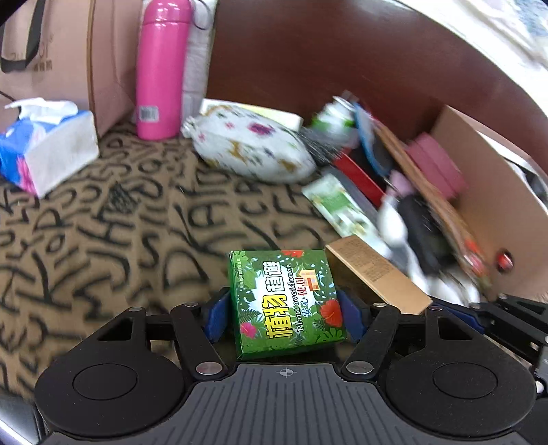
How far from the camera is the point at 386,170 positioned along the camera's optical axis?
0.27 metres

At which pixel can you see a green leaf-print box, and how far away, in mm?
[286,301], 128 mm

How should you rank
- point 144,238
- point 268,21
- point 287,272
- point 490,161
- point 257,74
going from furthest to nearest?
point 257,74 > point 268,21 > point 490,161 > point 144,238 > point 287,272

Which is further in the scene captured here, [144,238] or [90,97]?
[90,97]

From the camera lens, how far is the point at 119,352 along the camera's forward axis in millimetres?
60

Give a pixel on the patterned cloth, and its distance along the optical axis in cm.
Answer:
(113, 233), 17.2 cm

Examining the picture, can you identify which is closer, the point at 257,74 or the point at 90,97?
the point at 90,97

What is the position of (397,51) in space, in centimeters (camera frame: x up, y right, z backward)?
(25.1, 15.6, -26.1)

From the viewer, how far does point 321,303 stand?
0.13m

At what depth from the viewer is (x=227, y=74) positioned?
0.958 feet

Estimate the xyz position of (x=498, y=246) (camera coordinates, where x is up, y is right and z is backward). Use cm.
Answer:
(-1.6, 23.8, -21.1)

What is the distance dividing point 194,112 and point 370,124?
245 mm

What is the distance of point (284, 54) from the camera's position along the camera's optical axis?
0.28m

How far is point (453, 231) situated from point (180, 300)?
21.6 centimetres

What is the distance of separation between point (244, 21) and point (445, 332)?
1.191ft

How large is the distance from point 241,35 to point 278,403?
1.182ft

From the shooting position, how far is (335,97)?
0.29 meters

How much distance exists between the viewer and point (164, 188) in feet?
0.72

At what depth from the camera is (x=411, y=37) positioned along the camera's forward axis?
244 mm
